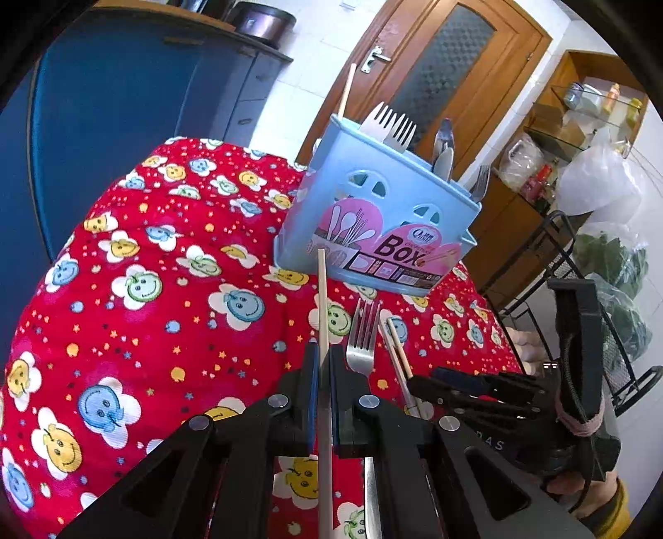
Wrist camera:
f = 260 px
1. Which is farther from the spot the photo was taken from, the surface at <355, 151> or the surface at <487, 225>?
surface at <487, 225>
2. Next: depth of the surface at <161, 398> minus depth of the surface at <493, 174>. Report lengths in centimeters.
-91.2
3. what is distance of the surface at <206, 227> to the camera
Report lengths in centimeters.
22.9
